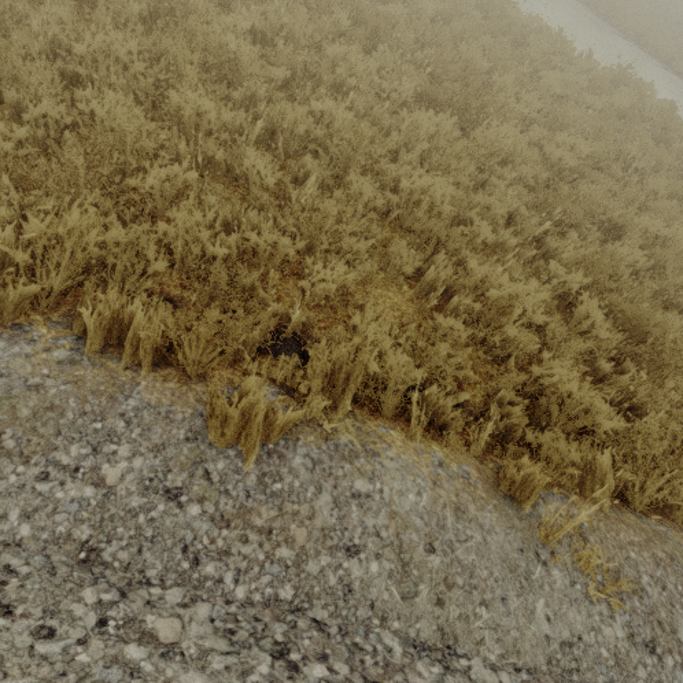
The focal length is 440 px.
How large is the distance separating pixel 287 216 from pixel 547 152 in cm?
500

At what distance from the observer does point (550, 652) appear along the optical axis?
2600 mm

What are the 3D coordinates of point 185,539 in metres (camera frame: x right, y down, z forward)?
(-0.76, 0.95, 2.17)

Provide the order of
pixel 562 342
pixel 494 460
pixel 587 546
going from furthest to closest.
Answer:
1. pixel 562 342
2. pixel 494 460
3. pixel 587 546

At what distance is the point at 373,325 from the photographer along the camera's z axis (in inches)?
124

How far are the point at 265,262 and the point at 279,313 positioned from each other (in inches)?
19.7

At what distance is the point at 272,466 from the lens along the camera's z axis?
8.28 ft

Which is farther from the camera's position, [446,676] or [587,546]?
[587,546]

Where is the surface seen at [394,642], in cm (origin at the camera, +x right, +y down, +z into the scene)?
(26, 149, 229)

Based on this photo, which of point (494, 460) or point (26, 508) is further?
point (494, 460)

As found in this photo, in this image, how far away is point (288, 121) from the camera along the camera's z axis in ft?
15.3

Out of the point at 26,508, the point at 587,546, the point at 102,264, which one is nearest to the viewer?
the point at 26,508

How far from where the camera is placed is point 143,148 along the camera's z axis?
368cm

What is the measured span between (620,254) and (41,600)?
24.0 ft

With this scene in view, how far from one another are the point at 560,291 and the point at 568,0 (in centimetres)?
2205

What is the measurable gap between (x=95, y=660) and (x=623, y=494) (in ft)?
13.9

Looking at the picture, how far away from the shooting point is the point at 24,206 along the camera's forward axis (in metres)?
3.13

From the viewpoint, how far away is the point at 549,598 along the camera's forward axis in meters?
2.76

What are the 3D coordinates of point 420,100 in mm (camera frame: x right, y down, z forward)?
(1227, -3780, 6678)

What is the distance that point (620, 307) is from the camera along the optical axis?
4.86m

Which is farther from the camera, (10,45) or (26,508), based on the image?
(10,45)

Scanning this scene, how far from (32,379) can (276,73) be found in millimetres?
4716

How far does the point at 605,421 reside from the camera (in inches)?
148
